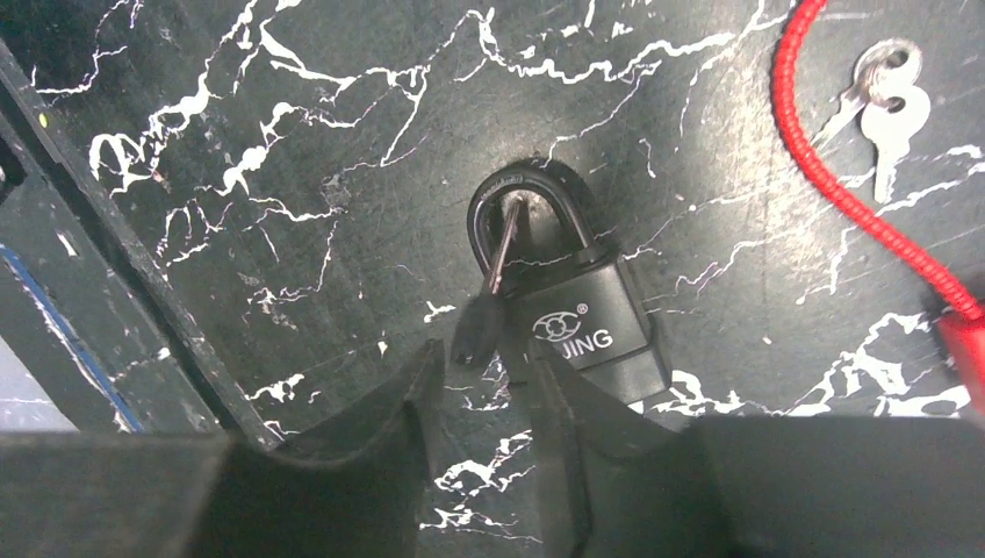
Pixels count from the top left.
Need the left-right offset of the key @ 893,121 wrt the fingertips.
11.6 cm to the right

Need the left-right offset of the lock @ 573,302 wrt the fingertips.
2.8 cm to the right

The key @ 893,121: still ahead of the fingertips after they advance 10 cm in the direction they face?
no

